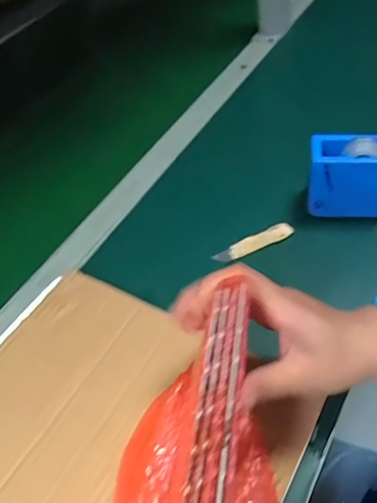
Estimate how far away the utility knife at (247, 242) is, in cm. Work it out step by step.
Opposite edges: (214, 260), (292, 226)
True size across the view ≈ 9.2 cm
Size in the image = √((292 − 214)² + (260 − 226)²) = 85 px
Focal length ≈ 480 px
Depth = focal length × true size / size in the image = 480 × 9.2 / 85 = 52.0 cm
